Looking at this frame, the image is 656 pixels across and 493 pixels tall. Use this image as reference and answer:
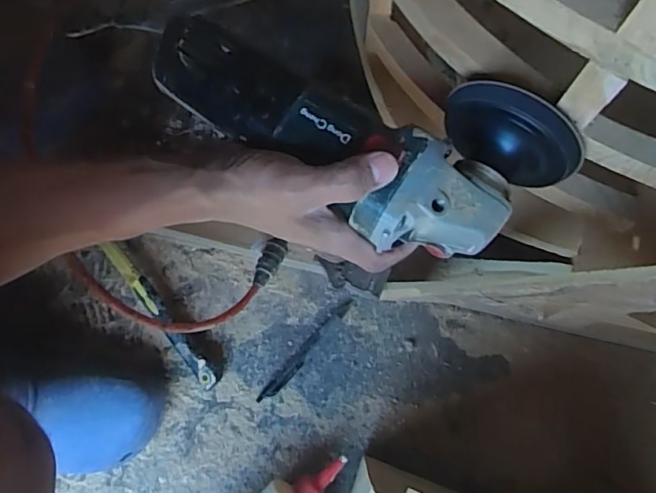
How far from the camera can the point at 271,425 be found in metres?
0.584

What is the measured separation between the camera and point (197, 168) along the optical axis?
340 mm

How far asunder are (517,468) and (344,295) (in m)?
0.263

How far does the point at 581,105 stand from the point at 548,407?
0.392m

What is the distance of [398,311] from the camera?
607 millimetres

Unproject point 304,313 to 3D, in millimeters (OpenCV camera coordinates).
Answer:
(-26, 77, 611)

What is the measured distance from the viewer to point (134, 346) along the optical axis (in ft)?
1.975

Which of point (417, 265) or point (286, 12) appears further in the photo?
point (286, 12)

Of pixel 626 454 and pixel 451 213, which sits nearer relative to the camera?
pixel 451 213

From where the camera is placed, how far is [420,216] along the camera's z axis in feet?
1.060

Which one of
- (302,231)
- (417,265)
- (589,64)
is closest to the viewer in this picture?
(589,64)

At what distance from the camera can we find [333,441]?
22.89 inches

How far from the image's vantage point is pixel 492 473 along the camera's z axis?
1.885 feet

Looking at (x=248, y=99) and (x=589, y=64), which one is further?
(x=248, y=99)

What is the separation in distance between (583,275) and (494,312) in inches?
9.91

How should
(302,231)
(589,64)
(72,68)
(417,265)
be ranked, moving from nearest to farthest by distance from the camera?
(589,64) < (302,231) < (417,265) < (72,68)

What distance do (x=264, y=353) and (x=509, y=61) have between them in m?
0.395

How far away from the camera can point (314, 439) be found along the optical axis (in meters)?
0.581

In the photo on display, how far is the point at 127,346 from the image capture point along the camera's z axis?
60.1cm

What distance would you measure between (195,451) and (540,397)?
0.382m

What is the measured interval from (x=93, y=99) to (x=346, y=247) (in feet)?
1.486

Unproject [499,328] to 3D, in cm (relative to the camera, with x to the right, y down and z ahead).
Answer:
(19.2, 9.1, 60.0)

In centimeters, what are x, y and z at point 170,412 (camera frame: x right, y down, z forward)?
(-17.2, 18.1, 58.7)
